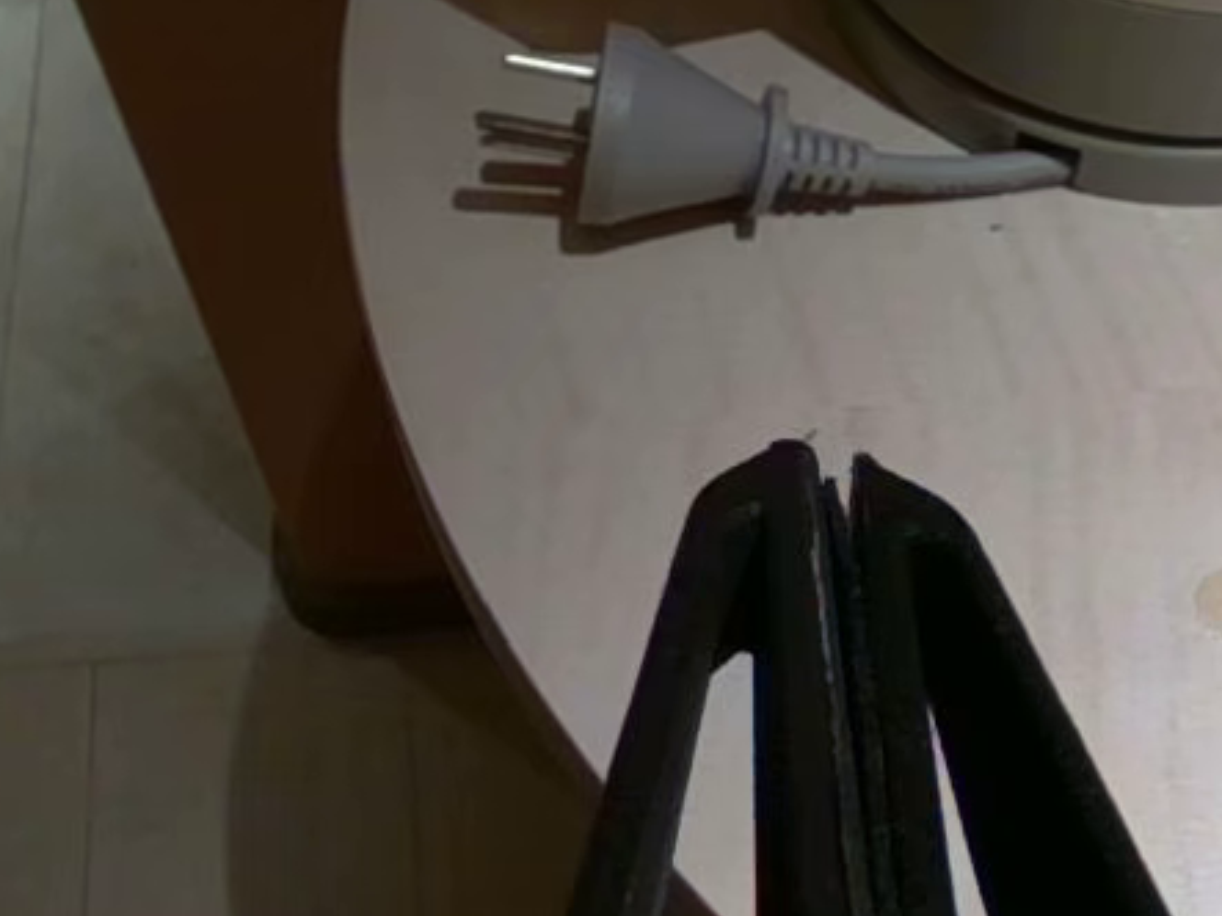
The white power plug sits 330 millimetres from the camera.
